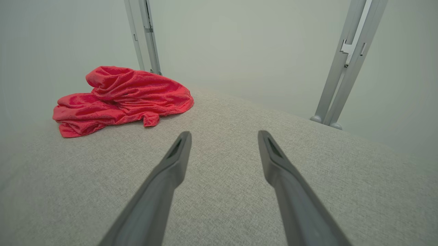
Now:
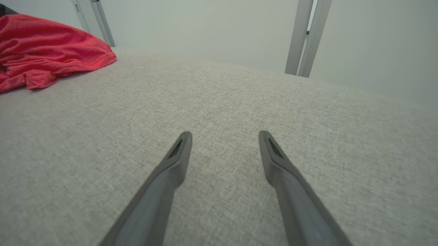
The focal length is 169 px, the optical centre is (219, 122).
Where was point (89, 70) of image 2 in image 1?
[180, 112]
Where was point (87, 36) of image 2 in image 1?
[179, 86]
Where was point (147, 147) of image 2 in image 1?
[259, 187]
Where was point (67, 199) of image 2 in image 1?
[225, 216]
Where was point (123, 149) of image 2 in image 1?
[244, 186]
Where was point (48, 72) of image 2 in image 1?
[157, 114]
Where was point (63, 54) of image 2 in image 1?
[166, 100]
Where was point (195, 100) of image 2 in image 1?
hidden
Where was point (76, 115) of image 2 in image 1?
[195, 155]
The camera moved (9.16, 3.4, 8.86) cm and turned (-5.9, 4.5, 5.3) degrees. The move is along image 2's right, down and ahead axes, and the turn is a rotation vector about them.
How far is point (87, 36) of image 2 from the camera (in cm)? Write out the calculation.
In image 1: (179, 86)
Lens distortion: too large to triangulate
Estimated depth ~ 26.8 cm
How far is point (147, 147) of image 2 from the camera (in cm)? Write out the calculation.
In image 1: (259, 187)
Lens distortion: small
Without the rotation = (259, 187) rotated by (5.9, -4.5, -5.3) degrees = (249, 164)
Disparity in x = 249 - 147 = 102 px
Pixels from centre = 249 - 219 = 30 px
Depth = (focal length * move right - pixels from centre * move ahead) / disparity = (169 * 9.16 - 30 * 8.86) / 102 = (1548.04 - 265.8) / 102 = 1282.24 / 102 = 12.6 cm
